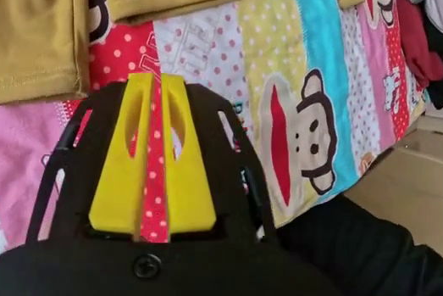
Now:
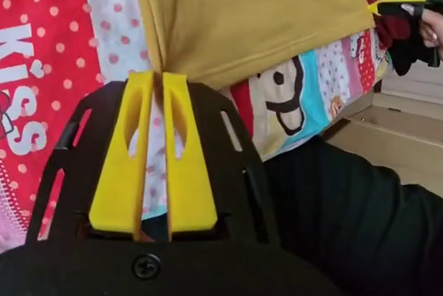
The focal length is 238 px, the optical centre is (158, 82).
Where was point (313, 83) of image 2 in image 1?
[346, 145]
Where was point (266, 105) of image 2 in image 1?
[301, 173]
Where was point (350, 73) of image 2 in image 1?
[382, 129]
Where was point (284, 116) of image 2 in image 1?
[316, 180]
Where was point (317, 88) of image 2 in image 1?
[349, 149]
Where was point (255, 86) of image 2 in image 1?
[293, 158]
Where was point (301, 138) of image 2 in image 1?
[330, 195]
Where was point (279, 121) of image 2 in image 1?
[312, 185]
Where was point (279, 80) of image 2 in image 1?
[314, 150]
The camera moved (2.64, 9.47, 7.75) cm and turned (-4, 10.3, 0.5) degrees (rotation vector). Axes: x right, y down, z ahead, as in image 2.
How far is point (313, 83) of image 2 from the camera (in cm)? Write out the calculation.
Match in image 1: (346, 145)
Lens distortion: too large to triangulate
Depth ≈ 38.1 cm
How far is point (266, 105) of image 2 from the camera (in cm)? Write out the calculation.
Match in image 1: (301, 173)
Lens distortion: too large to triangulate
Depth ≈ 32.3 cm
